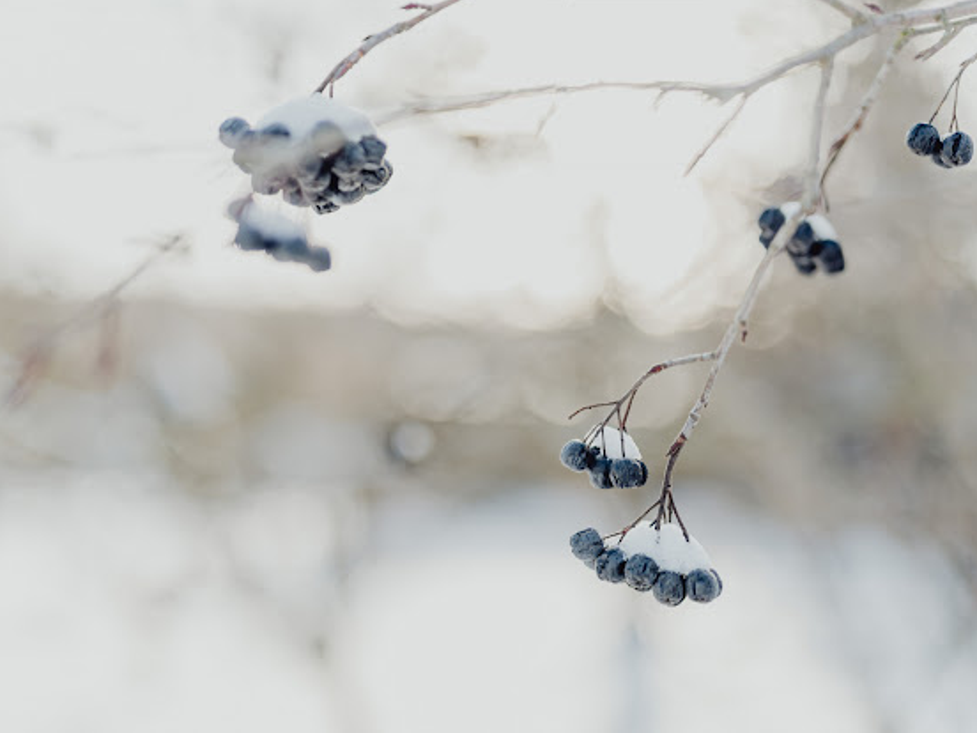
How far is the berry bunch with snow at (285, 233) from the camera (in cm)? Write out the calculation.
Edges: (227, 207), (330, 268)
Physical size ~ 2.6 cm
Size in the image = sqrt((330 - 227)**2 + (268 - 207)**2) = 120 px
Focal length ~ 2630 px
Depth = focal length * physical size / size in the image = 2630 * 2.6 / 120 = 57.0 cm
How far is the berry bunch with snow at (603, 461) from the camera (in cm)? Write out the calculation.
Edges: (559, 457), (642, 457)
Physical size ~ 1.9 cm
Size in the image = 642 - 559 = 83 px
Depth = focal length * physical size / size in the image = 2630 * 1.9 / 83 = 60.2 cm
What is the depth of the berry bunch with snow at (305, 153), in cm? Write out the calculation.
Edges: (239, 169), (376, 129)
Physical size ~ 3.0 cm
Size in the image = sqrt((376 - 239)**2 + (169 - 129)**2) = 143 px
Depth = focal length * physical size / size in the image = 2630 * 3.0 / 143 = 55.2 cm
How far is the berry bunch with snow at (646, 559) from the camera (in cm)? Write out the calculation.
Edges: (573, 534), (721, 593)
Physical size ~ 3.6 cm
Size in the image = sqrt((721 - 573)**2 + (593 - 534)**2) = 159 px
Depth = focal length * physical size / size in the image = 2630 * 3.6 / 159 = 59.5 cm
